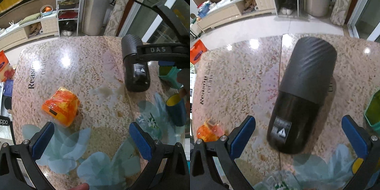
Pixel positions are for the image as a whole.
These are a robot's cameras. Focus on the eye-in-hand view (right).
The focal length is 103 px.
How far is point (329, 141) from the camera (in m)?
0.167
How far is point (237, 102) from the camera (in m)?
0.187
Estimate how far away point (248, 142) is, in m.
0.167
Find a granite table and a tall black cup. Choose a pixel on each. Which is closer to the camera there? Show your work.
Granite table: pixel (239, 79), depth ≈ 19.9 cm
Tall black cup: pixel (303, 93), depth ≈ 11.6 cm
Compare the depths: 11.6 < 19.9
Answer: tall black cup
